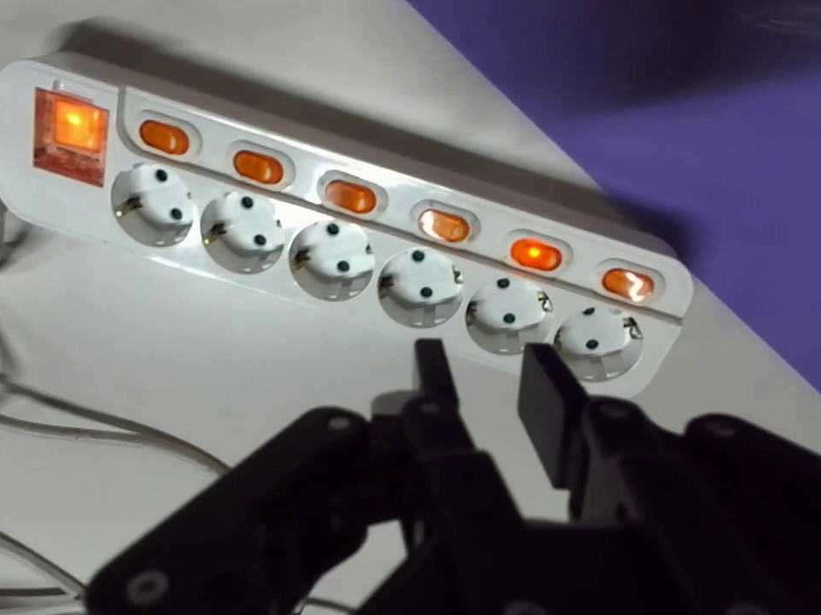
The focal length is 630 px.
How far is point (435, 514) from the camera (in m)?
0.092
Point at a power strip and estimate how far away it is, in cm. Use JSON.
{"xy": [145, 166], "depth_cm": 29.0}
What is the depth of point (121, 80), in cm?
27.2
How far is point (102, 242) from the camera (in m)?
0.296
